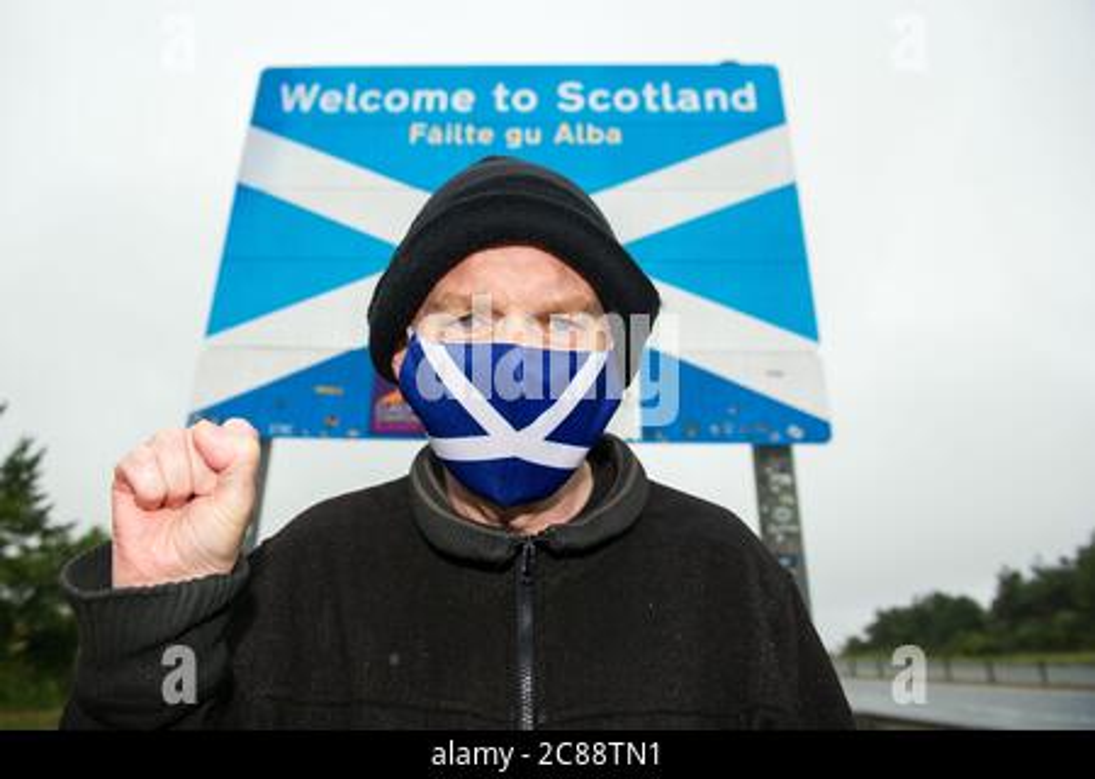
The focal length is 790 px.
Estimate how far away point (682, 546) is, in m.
0.584
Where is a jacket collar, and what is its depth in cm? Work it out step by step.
Position in the image: (553, 536)
Edges: (417, 522), (646, 497)
Size in pixels = sqrt((646 - 417)^2 + (522 - 497)^2) = 230 px
Actual size: about 16.5 cm
Distance = focal length * actual size / size in pixels = 790 * 16.5 / 230 = 56.7 cm
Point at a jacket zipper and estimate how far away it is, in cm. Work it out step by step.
Position in the image: (526, 636)
Edges: (526, 541), (526, 729)
Size in pixels = 729 - 541 = 188 px
Actual size: about 12.1 cm
Distance = focal length * actual size / size in pixels = 790 * 12.1 / 188 = 50.8 cm
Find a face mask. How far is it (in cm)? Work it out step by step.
Position in the image: (509, 412)
Edges: (400, 390), (607, 424)
Size in pixels = sqrt((607 - 400)^2 + (424 - 390)^2) = 210 px
Actual size: about 14.7 cm
Distance = focal length * actual size / size in pixels = 790 * 14.7 / 210 = 55.3 cm
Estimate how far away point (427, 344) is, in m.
0.572
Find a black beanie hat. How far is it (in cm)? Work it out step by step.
Position in the image: (502, 222)
Edges: (392, 256), (619, 244)
Size in pixels = sqrt((619 - 392)^2 + (256 - 244)^2) = 227 px
Actual size: about 17.0 cm
Distance = focal length * actual size / size in pixels = 790 * 17.0 / 227 = 59.2 cm
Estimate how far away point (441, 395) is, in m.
0.557
